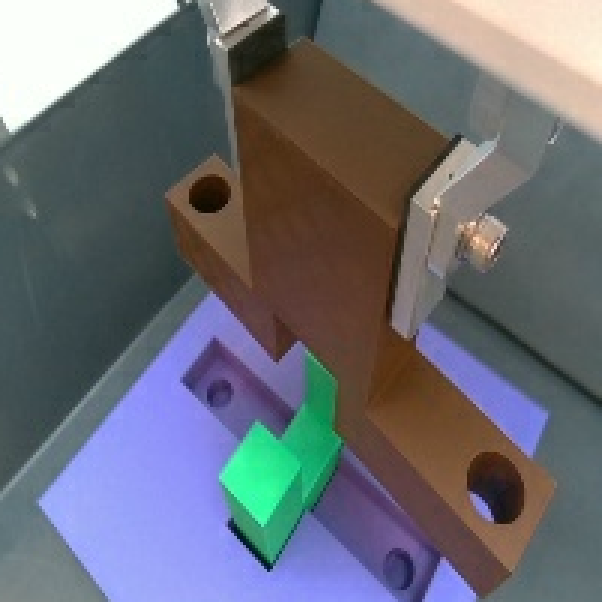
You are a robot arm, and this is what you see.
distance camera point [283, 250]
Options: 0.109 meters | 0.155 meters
0.155 meters
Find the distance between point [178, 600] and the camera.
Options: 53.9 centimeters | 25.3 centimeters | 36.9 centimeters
25.3 centimeters
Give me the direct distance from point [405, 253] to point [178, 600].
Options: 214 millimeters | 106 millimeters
214 millimeters
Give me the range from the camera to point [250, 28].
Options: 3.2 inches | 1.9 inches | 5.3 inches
5.3 inches
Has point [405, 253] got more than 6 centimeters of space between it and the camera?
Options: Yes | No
Yes
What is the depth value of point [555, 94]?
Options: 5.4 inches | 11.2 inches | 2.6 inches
2.6 inches
